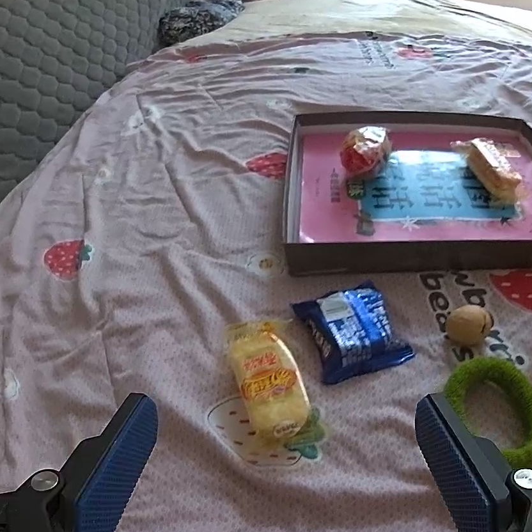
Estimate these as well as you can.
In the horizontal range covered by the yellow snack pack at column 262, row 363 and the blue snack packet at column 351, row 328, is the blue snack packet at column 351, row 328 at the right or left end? Right.
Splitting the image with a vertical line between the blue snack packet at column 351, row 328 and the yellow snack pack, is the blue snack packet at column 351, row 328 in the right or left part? Right.
